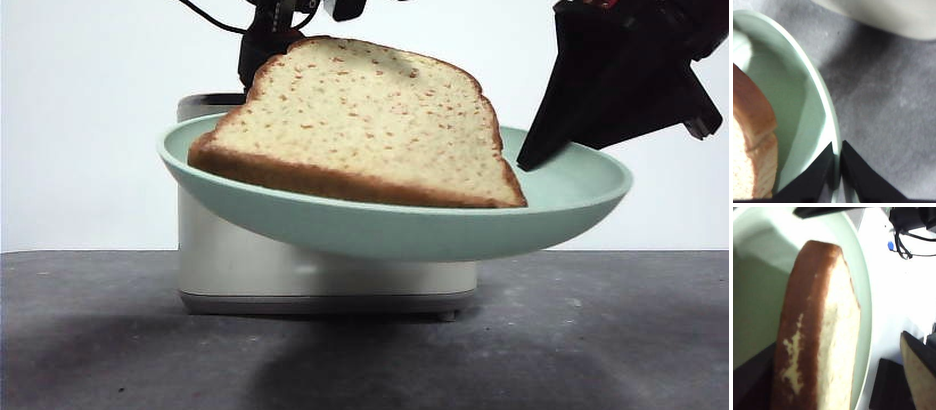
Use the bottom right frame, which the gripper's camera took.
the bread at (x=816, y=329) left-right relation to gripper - Left.
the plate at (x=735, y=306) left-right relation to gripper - Left.
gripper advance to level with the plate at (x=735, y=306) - 0.02 m.
